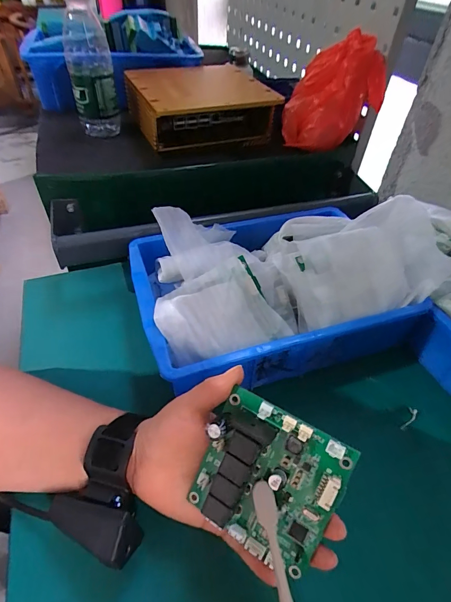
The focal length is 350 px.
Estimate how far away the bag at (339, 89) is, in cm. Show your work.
Edges: (283, 140), (383, 55)
Actual size ~ 18.0 cm
Size in pixels = sqrt((383 - 283)**2 + (140 - 55)**2) = 131 px
Distance = focal length * actual size / size in pixels = 350 * 18.0 / 131 = 48.1 cm
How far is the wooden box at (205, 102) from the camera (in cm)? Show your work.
Edges: (130, 112), (284, 100)
Actual size ~ 23.7 cm
Size in pixels = sqrt((284 - 130)**2 + (112 - 100)**2) = 154 px
Distance = focal length * actual size / size in pixels = 350 * 23.7 / 154 = 53.9 cm
